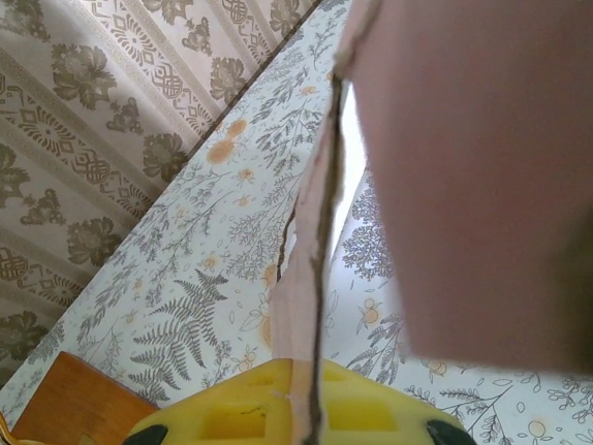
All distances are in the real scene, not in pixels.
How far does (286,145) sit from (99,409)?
1.104 ft

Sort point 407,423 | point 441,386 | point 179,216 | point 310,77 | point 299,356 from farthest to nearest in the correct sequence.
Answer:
point 310,77 > point 179,216 > point 441,386 > point 299,356 > point 407,423

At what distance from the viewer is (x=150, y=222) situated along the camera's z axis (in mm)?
506

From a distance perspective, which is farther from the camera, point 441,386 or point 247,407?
point 441,386

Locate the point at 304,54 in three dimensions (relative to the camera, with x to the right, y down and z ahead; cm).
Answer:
(1.1, -23.6, 56.7)

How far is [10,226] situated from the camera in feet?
1.397

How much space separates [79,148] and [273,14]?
33.4cm

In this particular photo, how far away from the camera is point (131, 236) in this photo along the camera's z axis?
1.661 ft

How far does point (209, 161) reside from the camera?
20.62 inches

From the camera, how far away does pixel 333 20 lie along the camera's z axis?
58.4cm

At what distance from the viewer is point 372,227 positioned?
372 mm

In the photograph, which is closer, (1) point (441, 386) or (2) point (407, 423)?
(2) point (407, 423)

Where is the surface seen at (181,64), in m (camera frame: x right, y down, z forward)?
(-0.146, -0.201, 0.510)

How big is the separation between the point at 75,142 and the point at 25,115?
0.056 metres

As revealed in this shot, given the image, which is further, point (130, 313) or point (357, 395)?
point (130, 313)

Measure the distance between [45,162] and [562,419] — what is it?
1.671 ft

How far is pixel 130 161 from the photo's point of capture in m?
0.502

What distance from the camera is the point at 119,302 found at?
1.486 feet

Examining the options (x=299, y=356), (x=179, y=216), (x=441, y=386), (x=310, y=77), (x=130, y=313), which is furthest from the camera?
(x=310, y=77)

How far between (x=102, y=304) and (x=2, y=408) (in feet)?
0.514

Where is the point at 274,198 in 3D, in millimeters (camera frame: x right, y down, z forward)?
(-24, -26, 441)

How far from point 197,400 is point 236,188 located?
1.362 feet

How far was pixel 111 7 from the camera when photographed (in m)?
0.432
